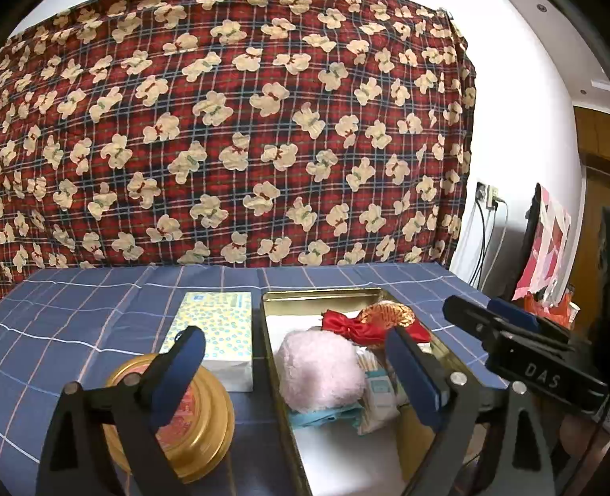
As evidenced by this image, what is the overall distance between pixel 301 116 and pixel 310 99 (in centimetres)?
4.3

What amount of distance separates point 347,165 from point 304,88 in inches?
7.90

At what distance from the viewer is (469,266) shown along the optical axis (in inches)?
30.82

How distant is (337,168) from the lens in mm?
524

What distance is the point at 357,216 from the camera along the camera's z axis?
577 millimetres

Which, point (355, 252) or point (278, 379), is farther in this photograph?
point (355, 252)

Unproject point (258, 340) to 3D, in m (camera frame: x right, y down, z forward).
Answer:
(-0.060, 0.119, 0.293)

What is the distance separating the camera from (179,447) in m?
0.100

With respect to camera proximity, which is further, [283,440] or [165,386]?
[283,440]

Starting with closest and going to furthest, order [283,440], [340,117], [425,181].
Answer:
[283,440] < [340,117] < [425,181]

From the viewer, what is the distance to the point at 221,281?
0.441 metres

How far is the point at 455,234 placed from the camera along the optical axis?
67.0 centimetres

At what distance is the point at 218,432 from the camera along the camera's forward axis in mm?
122

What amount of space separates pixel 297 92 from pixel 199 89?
0.192 metres

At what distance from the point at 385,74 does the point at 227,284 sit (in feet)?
2.017

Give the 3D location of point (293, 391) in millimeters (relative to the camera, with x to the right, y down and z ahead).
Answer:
(-8, 101, 150)

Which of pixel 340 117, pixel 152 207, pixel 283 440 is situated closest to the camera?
pixel 283 440

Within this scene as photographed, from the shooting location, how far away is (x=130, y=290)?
352mm

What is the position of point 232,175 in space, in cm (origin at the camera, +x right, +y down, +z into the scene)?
(-13.9, -14.4, 44.5)

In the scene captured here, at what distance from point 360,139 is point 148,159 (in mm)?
456

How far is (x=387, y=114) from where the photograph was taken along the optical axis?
1.691ft

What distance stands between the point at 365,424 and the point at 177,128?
1.682 ft
